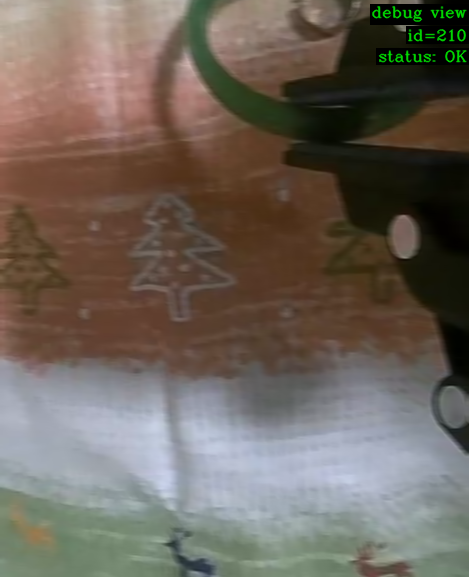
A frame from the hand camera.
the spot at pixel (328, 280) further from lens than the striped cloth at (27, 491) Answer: No
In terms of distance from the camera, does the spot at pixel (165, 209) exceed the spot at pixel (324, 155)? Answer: Yes
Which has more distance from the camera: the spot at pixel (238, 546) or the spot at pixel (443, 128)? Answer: The spot at pixel (238, 546)
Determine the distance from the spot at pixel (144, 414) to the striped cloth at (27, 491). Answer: 85 mm
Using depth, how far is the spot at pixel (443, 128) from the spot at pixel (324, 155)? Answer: 75 mm
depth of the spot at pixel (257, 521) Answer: 208 mm
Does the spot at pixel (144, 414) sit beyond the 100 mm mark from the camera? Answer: Yes
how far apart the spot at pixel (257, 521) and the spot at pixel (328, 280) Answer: 104 mm
